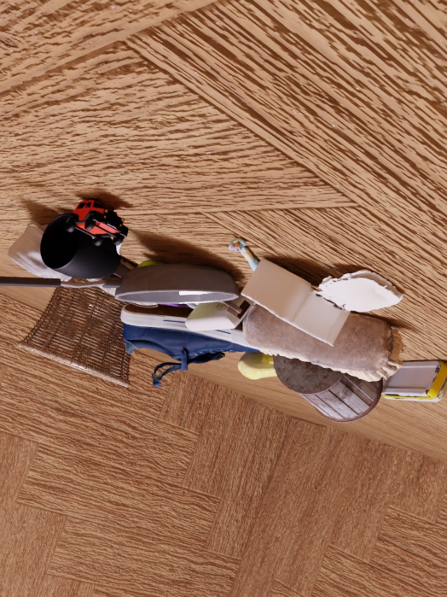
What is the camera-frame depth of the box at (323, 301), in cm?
92.8
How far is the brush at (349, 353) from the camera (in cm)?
113.0
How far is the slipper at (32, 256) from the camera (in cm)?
125.4
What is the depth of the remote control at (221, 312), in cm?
124.2
